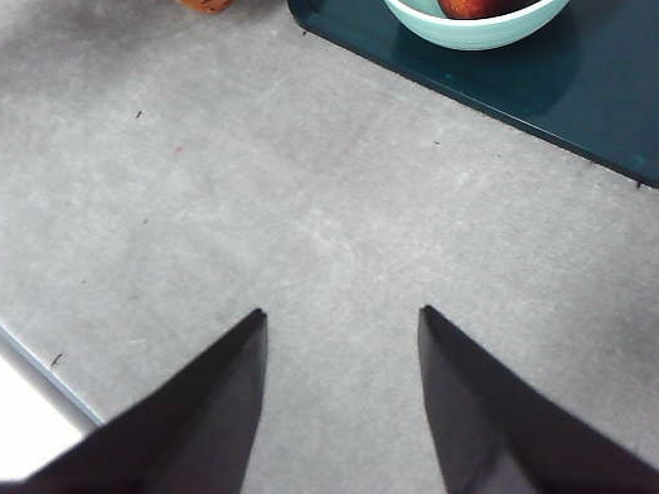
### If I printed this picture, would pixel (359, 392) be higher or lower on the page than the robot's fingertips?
lower

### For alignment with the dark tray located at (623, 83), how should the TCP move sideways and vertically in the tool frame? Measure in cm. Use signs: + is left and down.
(-14.8, -1.6)

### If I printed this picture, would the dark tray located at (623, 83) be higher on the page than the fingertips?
yes

